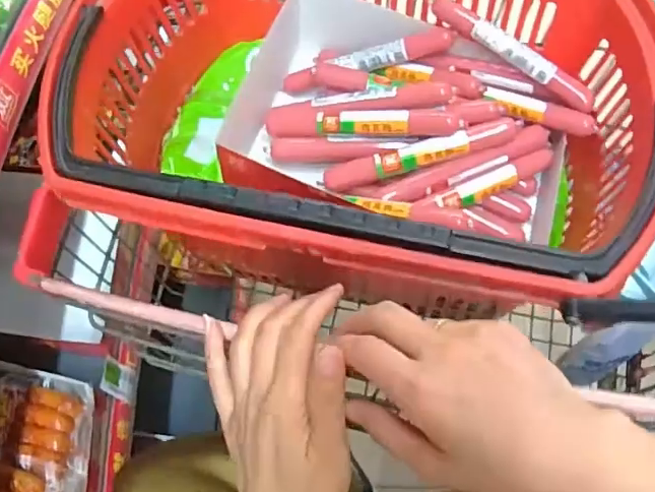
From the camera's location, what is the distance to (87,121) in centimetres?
46.5

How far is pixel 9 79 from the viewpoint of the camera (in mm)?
490

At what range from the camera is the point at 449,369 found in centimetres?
27.7

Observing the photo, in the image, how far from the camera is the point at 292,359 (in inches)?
13.25

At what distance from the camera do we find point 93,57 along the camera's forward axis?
0.463m

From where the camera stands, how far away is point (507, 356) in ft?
0.944

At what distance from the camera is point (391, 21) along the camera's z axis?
56.6 centimetres

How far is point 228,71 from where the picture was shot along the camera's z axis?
0.629 metres
